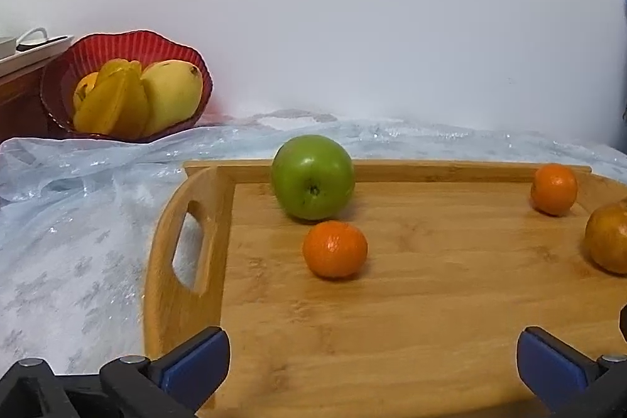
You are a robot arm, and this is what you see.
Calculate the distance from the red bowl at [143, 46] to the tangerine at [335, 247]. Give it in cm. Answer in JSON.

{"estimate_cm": 48.3}

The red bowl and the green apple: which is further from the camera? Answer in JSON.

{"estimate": "red bowl"}

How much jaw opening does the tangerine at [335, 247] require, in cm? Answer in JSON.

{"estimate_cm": 3.7}

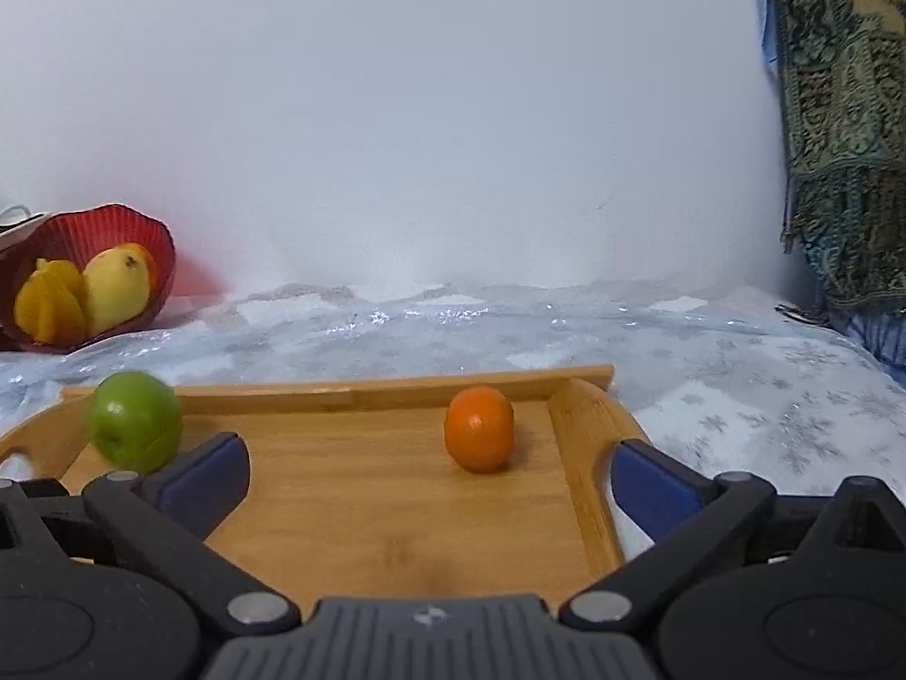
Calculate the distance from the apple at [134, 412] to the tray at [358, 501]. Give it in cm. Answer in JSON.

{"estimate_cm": 13.0}

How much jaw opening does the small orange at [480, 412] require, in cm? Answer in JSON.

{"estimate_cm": 3.5}

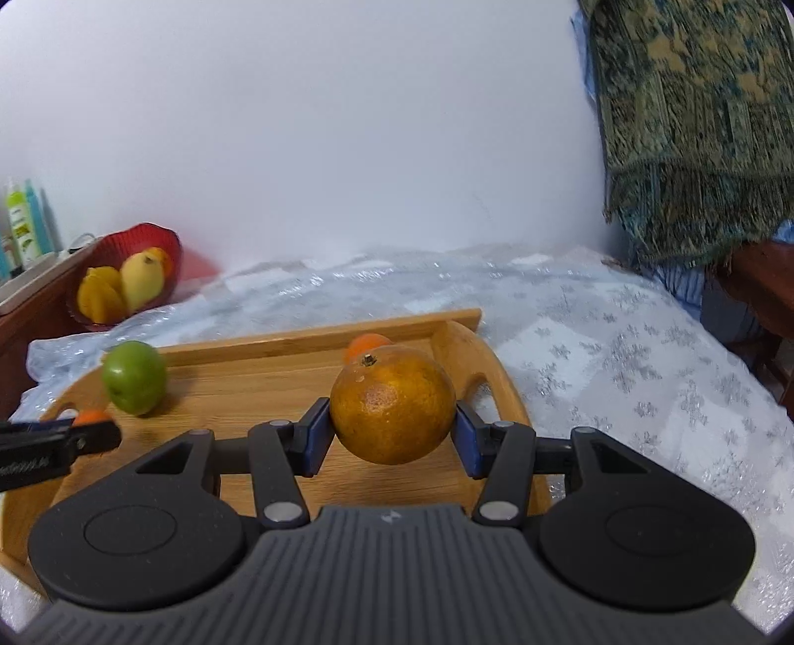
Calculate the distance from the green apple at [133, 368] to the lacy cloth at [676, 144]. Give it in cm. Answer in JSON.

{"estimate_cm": 65.0}

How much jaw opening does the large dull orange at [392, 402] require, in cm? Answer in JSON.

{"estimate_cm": 4.3}

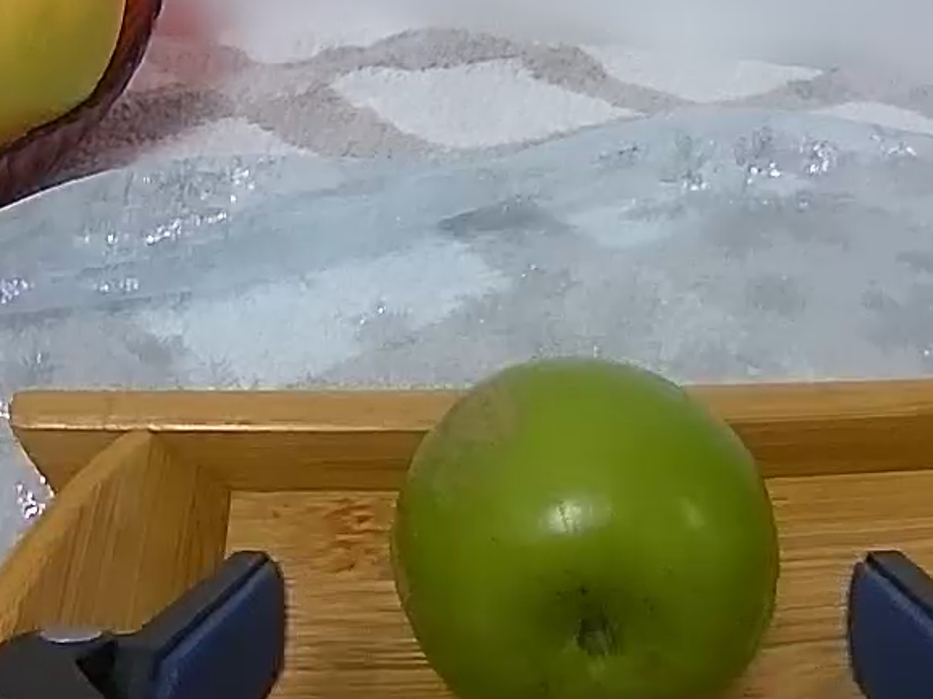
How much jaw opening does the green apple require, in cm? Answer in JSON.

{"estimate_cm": 5.4}

